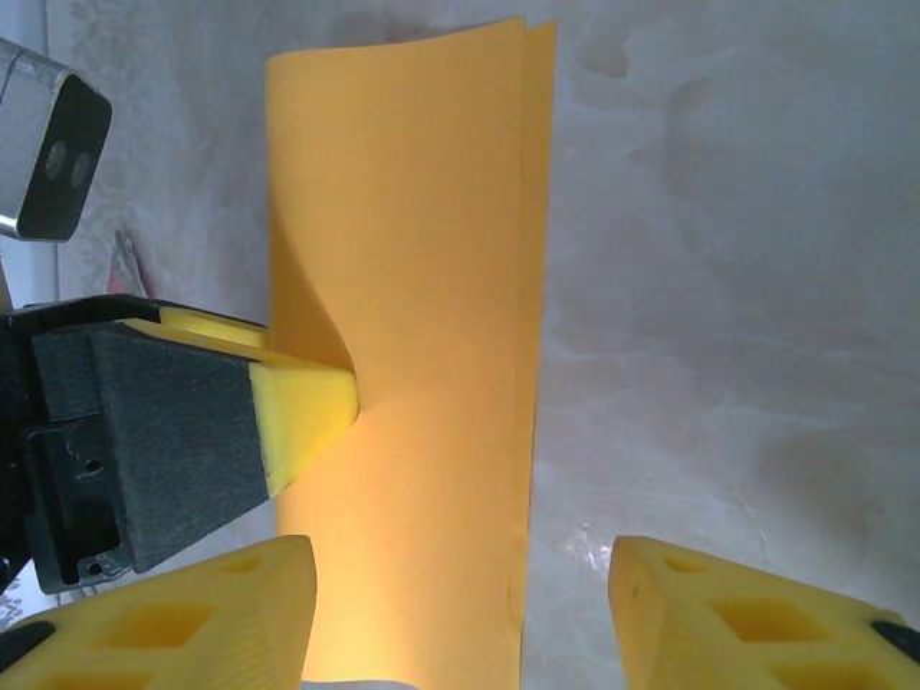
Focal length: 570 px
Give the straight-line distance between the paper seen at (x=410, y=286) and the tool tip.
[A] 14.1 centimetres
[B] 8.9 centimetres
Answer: [B] 8.9 centimetres
